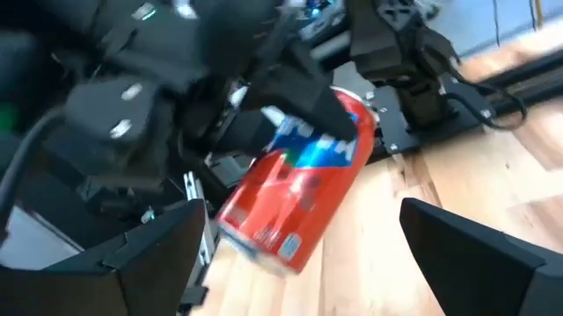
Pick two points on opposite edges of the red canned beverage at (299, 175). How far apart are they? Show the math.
Physical size ≈ 11.9 cm
Endpoints: (250, 258), (349, 92)
Size in pixels = sqrt((349 - 250)^2 + (258 - 92)^2) = 193 px
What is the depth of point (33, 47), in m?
0.148
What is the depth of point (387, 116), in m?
0.434
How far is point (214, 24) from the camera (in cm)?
10.6
